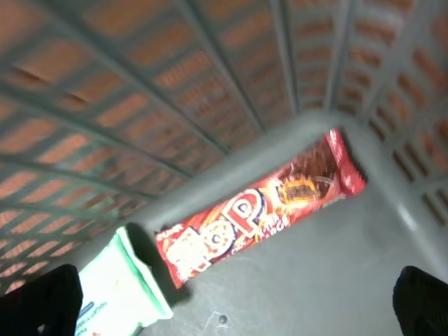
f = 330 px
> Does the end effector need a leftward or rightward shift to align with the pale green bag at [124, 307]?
Left.
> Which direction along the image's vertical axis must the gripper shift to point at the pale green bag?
Down.
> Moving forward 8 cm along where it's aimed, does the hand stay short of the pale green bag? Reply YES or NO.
YES.
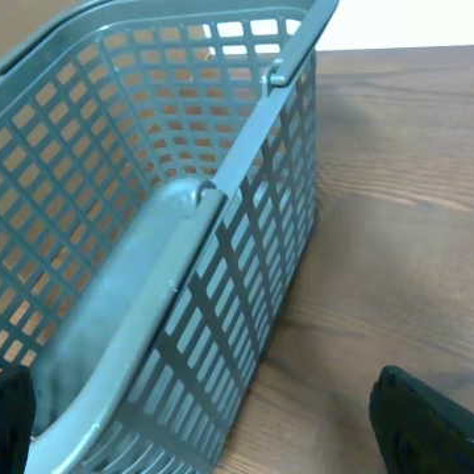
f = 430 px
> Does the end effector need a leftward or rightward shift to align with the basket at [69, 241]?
Left.
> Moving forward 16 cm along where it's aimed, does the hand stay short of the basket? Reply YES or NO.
YES.
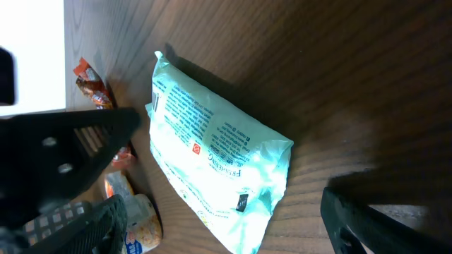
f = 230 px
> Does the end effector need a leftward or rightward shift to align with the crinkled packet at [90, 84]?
Left.
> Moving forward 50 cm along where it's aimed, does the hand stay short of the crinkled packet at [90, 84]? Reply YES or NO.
NO.
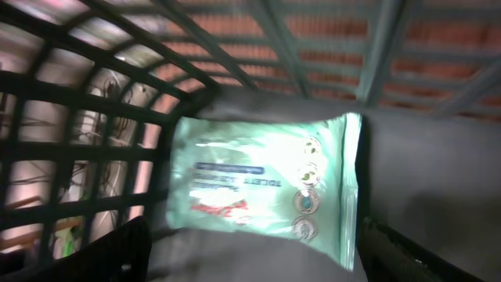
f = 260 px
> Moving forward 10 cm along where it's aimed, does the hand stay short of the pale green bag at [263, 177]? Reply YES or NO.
NO.
